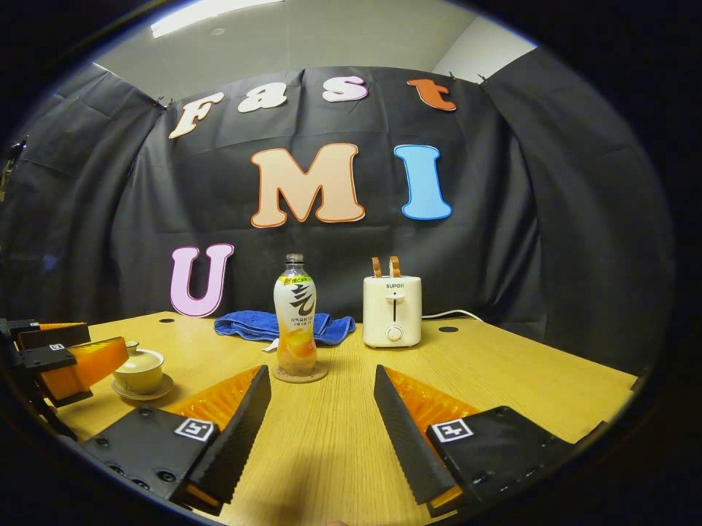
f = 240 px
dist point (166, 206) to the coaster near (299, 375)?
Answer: 90.9 centimetres
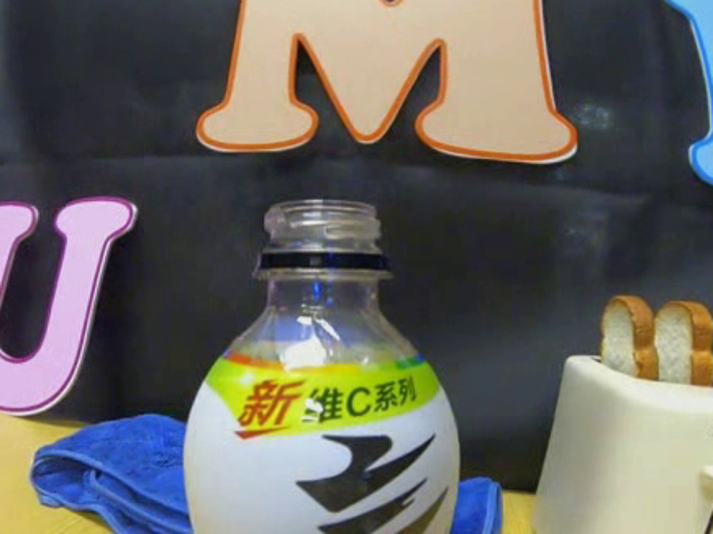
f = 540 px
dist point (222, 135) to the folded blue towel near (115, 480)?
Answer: 37.9 centimetres
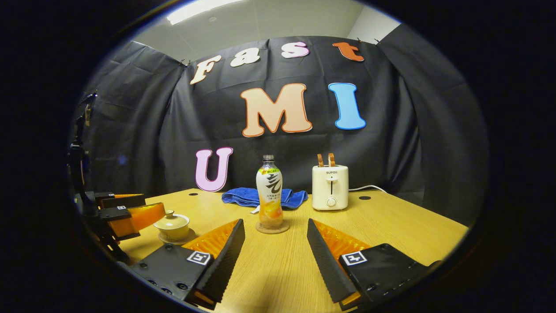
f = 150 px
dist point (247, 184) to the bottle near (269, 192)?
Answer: 47.5 centimetres
